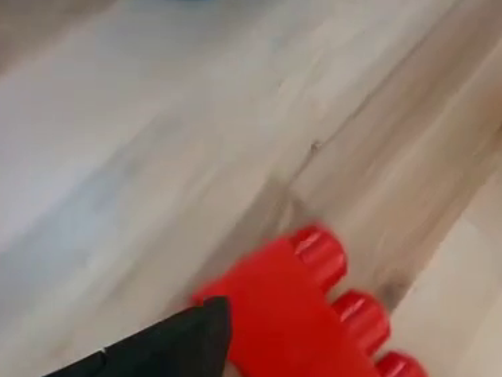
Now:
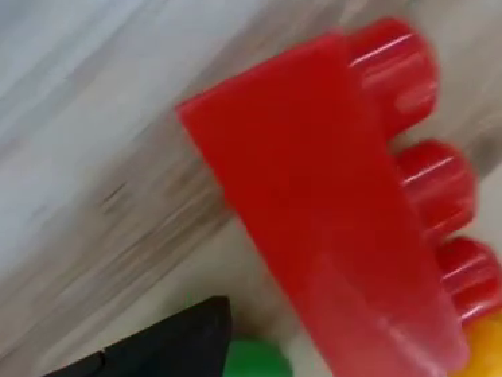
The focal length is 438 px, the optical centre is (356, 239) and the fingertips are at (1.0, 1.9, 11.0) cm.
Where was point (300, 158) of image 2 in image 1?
[276, 309]
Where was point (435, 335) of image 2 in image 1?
out of view
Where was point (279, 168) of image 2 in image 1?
[264, 318]
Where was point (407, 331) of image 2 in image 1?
out of view
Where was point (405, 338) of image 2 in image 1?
out of view
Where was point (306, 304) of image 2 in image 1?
out of view
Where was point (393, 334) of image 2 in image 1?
out of view
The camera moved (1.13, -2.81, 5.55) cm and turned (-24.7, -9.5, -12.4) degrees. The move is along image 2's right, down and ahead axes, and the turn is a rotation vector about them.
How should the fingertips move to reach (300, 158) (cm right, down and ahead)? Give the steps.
Same point in image 1: (276, 309)
Lens distortion: small
Corrected for the turn = (276, 309) rotated by (24.7, 9.5, 12.4) degrees = (356, 107)
Disparity in x = 356 - 300 = 56 px
Pixels from centre = 356 - 356 = 0 px
Depth = (focal length * move right - pixels from centre * move ahead) / disparity = (438 * 1.13 - 0 * 5.55) / 56 = (494.94 - 0) / 56 = 494.94 / 56 = 8.8 cm
Right of the camera = (x - centre x) * depth / focal length = (300 - 356) * 8.8 / 438 = -1.1 cm
Down from the camera = (y - centre y) * depth / focal length = (158 - 239) * 8.8 / 438 = -1.6 cm
Offset = (right, down, depth) - fingertips = (-1.1, -1.6, 8.8) - (1.0, 1.9, 11.0) = (-2.1, -3.5, -2.2) cm
Between the fingers? no
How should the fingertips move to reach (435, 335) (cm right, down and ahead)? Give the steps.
Same point in image 1: out of view, so can't triangulate
Estimated depth ≈ 11.8 cm
Right of the camera = (x - centre x) * depth / focal length = (435 - 356) * 11.8 / 438 = 2.1 cm
Down from the camera = (y - centre y) * depth / focal length = (335 - 239) * 11.8 / 438 = 2.6 cm
Offset = (right, down, depth) - fingertips = (2.1, 2.6, 11.8) - (1.0, 1.9, 11.0) = (1.1, 0.7, 0.8) cm
Between the fingers? maybe
